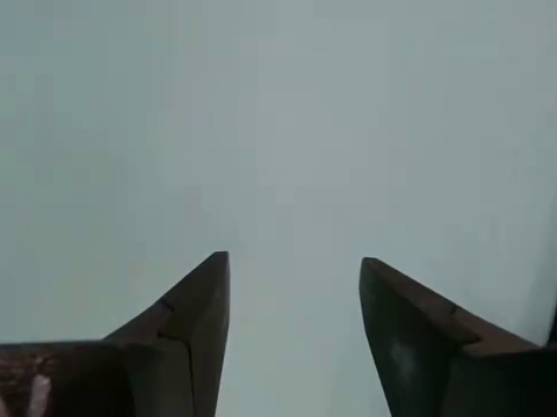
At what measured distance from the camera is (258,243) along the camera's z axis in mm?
284

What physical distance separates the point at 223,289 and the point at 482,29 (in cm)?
31.8

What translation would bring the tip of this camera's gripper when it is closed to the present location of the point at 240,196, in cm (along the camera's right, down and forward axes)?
(-3.2, -2.8, 16.6)

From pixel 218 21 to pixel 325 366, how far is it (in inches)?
10.96

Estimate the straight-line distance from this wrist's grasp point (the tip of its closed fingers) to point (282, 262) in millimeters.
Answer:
182

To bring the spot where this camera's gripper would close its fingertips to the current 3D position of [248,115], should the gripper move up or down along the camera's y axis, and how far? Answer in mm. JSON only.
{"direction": "up", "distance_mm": 86}

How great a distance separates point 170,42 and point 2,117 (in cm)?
12.0

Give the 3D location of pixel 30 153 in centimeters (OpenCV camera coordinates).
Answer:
(-16.5, -3.7, 23.9)

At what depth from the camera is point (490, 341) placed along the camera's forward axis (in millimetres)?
65

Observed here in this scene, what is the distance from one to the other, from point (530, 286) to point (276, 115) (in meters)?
0.277

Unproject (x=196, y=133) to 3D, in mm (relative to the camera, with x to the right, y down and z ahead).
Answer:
(-58, -53, 263)

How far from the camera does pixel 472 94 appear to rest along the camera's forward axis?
0.308 meters

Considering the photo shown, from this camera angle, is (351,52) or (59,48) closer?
(59,48)

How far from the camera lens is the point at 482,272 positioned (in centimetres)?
33.4

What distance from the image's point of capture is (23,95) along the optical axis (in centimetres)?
23.4

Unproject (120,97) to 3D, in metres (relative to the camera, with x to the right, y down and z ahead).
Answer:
(-0.108, -0.075, 0.248)

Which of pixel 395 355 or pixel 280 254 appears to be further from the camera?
pixel 280 254

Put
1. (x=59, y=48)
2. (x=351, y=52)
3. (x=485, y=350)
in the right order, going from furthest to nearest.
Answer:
1. (x=351, y=52)
2. (x=59, y=48)
3. (x=485, y=350)

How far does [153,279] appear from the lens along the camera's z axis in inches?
10.60

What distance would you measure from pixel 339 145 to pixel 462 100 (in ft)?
0.358

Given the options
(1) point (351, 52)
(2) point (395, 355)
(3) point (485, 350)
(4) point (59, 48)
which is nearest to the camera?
(3) point (485, 350)

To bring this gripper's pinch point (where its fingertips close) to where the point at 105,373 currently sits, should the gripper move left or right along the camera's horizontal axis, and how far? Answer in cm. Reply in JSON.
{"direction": "left", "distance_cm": 2.1}

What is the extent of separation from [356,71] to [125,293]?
0.237 metres

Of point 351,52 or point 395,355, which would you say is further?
point 351,52

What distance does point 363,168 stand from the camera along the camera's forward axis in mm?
295

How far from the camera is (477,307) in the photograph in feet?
1.110

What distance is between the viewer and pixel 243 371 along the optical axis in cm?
29.6
